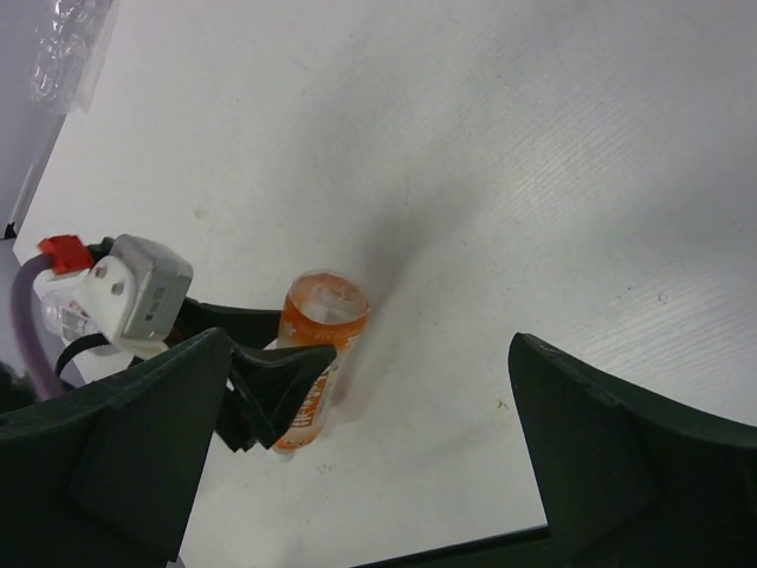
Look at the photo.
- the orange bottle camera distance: 35.0cm.
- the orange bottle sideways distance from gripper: Left: 3.6cm.
